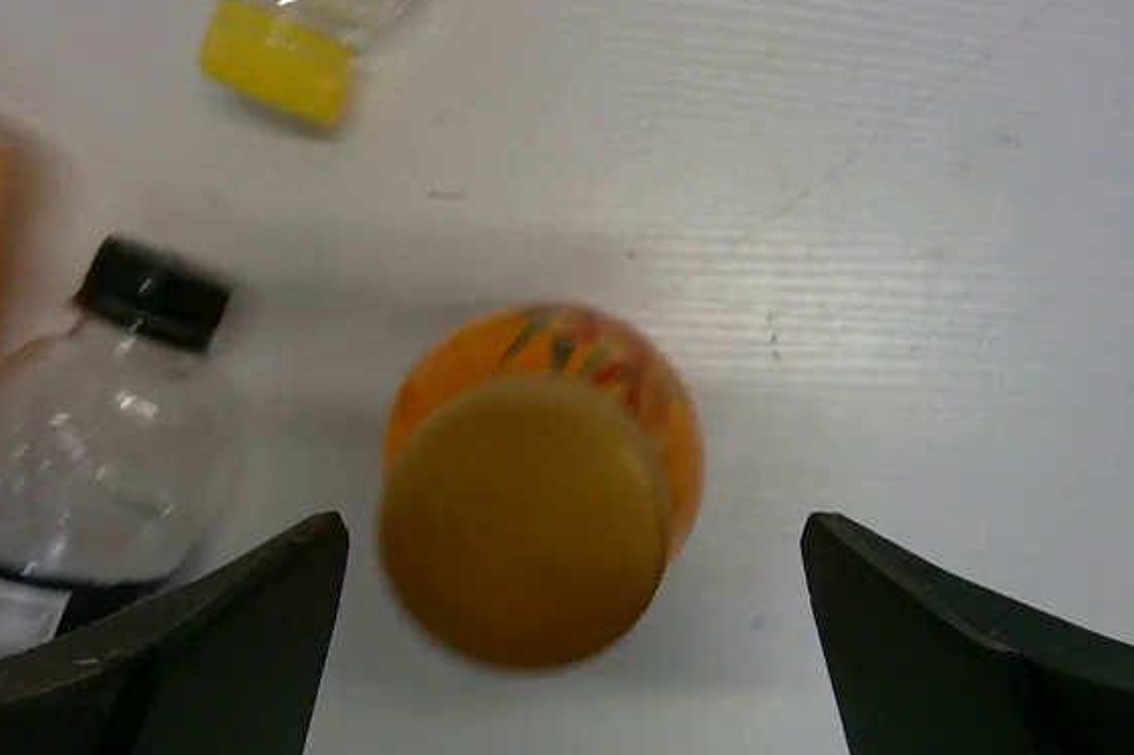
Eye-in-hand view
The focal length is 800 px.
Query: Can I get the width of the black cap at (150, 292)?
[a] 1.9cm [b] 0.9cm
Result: a
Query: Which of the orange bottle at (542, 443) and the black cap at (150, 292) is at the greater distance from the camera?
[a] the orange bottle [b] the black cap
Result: b
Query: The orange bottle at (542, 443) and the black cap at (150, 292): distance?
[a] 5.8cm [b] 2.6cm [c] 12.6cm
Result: c
